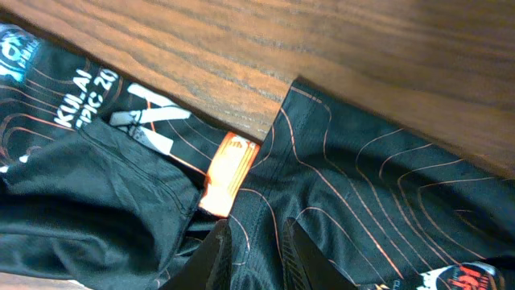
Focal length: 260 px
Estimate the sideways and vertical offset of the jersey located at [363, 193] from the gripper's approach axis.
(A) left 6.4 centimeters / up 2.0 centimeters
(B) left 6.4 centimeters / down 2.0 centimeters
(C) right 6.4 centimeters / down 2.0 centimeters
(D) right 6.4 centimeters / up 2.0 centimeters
(C) right 6.4 centimeters / down 2.0 centimeters

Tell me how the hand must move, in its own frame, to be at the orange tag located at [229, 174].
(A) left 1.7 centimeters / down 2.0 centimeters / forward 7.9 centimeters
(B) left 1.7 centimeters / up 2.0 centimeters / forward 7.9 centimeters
(A) left 1.7 centimeters / down 2.0 centimeters / forward 7.9 centimeters

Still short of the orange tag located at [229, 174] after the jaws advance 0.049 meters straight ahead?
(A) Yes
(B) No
(A) Yes

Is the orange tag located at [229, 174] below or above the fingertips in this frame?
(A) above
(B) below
(A) above

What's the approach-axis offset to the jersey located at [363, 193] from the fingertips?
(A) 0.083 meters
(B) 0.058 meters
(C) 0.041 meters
(B) 0.058 meters

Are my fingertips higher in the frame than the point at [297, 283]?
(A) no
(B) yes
(B) yes

